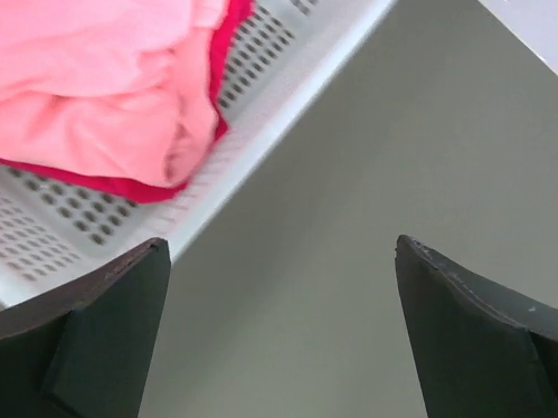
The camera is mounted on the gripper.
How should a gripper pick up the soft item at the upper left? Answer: Pinch a fold and lift gently
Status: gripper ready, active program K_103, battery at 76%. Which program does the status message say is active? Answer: K_103
Please report the distance between the lens and the point at column 440, row 316. Answer: 10.9 centimeters
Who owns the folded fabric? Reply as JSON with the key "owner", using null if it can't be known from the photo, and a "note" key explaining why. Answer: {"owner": null, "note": "The photo can't tell who owns the fabric."}
Does the point at column 550, row 314 or the salmon-pink t-shirt at pixel column 62, row 46 sit farther from the camera? Answer: the salmon-pink t-shirt at pixel column 62, row 46
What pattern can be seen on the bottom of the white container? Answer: It has rows of small holes.
